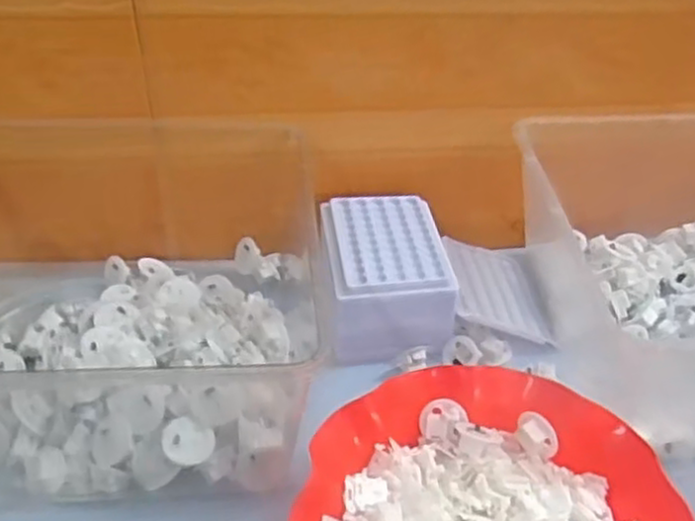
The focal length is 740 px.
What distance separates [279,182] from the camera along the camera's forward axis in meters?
0.665

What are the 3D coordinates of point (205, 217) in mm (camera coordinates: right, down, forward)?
(-129, -40, 687)

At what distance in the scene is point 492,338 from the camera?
1.991 feet

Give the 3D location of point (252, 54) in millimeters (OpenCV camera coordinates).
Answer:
(-76, -166, 607)

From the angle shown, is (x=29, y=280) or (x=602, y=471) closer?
(x=602, y=471)

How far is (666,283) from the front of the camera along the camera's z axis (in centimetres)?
65.2

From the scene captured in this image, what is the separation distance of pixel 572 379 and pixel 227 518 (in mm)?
285

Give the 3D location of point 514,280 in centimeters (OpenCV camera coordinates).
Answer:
(15.4, 1.8, 67.7)

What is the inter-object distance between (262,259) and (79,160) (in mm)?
173

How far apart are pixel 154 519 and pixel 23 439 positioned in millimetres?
104

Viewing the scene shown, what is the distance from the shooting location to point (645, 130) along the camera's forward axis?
0.661 metres

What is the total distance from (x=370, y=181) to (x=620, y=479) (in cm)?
34.1

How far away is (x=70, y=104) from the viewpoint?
60.4 centimetres

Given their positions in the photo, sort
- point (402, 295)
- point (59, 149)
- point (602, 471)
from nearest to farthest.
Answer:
point (602, 471) < point (402, 295) < point (59, 149)

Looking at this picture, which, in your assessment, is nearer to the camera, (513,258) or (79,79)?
(79,79)

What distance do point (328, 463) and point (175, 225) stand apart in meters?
0.319

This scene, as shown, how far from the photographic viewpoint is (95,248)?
2.285 feet

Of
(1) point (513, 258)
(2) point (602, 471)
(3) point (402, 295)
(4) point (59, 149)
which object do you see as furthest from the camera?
(1) point (513, 258)

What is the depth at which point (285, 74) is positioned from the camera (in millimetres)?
619

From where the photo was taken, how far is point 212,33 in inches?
23.36

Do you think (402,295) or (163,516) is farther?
(402,295)

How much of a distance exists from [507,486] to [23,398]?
0.327 m

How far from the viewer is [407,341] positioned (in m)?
0.588
